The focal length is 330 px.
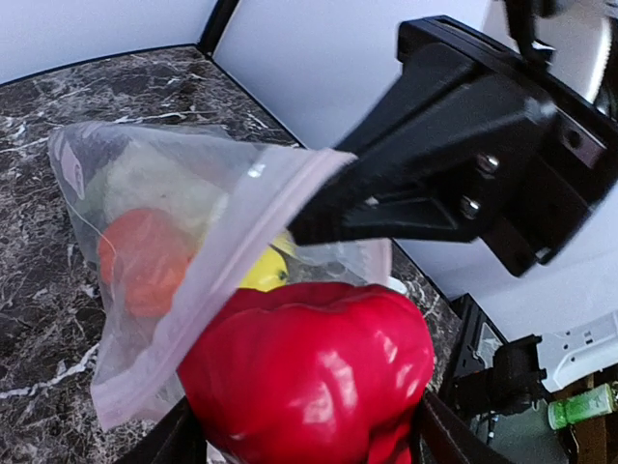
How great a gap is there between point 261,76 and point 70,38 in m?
0.36

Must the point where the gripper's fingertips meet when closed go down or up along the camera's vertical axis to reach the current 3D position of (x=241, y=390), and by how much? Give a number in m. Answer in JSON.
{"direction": "up", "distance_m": 0.020}

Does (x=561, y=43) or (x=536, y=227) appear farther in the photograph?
(x=536, y=227)

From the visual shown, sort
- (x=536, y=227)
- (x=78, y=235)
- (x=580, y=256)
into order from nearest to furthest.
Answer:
(x=536, y=227) < (x=78, y=235) < (x=580, y=256)

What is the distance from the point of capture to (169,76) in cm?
46.1

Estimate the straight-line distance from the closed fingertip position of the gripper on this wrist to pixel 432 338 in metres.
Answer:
0.42

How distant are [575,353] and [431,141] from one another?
1.176ft

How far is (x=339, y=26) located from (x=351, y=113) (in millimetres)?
155

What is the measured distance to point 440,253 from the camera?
1.853 feet

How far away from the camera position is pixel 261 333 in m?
0.07

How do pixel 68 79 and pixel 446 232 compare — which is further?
pixel 68 79

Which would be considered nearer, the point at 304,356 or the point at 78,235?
the point at 304,356

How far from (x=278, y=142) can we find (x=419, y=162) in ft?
1.47

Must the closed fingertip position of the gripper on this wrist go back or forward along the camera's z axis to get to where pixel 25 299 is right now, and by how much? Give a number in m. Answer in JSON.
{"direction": "forward", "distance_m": 0.122}

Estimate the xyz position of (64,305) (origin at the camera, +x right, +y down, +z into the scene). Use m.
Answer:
(-0.205, 0.063, 0.233)

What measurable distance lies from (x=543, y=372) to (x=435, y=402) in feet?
1.08

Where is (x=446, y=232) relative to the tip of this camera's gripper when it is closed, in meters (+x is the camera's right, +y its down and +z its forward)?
(0.051, -0.054, 0.022)

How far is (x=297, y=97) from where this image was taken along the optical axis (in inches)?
22.88

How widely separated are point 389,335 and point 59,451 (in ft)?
0.88

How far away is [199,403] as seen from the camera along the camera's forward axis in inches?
2.89

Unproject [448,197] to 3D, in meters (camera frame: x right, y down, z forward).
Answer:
(0.054, -0.013, 0.112)

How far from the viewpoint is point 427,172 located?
0.286 feet

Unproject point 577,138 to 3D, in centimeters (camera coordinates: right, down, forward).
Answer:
(8.6, -2.9, 7.4)

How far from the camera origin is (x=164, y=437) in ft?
0.21

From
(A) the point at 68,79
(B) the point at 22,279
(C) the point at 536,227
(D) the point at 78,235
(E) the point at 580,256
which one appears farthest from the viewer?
(E) the point at 580,256

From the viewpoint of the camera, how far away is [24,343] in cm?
19.6

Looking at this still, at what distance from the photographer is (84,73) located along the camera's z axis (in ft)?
1.22
